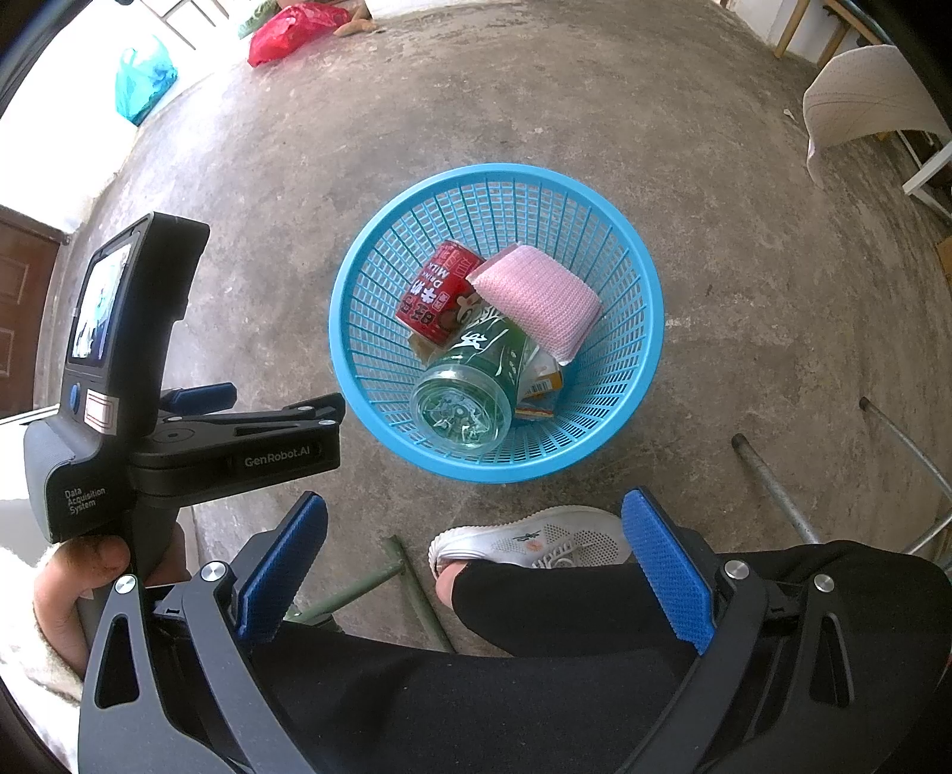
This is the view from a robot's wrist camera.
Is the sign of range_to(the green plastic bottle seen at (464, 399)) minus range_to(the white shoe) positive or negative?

negative

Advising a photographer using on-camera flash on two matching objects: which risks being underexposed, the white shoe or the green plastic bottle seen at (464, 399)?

the white shoe

